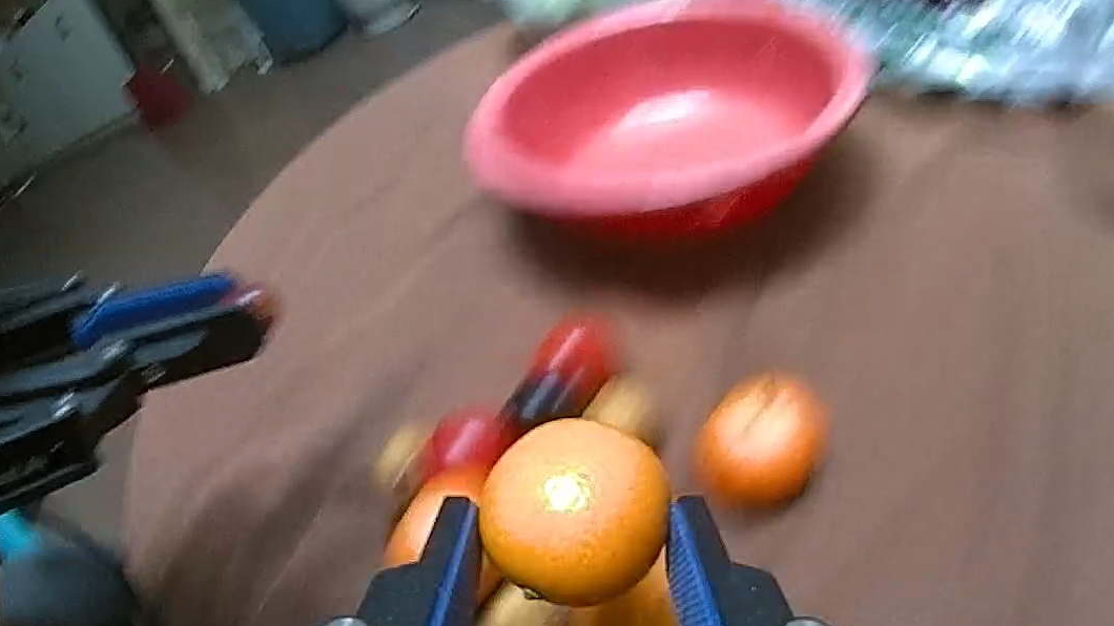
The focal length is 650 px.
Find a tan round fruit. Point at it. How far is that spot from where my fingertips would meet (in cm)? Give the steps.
Where the fingertips would meet: at (575, 530), depth ≈ 12.9 cm
Tan round fruit: at (623, 402), depth ≈ 22.2 cm
Forward = object depth - fingertip depth = 22.2 - 12.9 = 9.3 cm
Right of the fingertips ≈ 1.7 cm
Down from the fingertips ≈ -1.9 cm
Distance = √(forward² + right² + down²) = √(9.3² + 1.7² + (-1.9)²) = 9.6 cm
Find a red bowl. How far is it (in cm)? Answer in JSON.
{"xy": [671, 118], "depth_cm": 35.2}
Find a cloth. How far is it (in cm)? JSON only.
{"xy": [1038, 317], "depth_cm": 20.9}
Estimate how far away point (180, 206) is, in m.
1.75
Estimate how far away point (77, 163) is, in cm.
290.3
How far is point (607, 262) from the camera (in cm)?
30.1
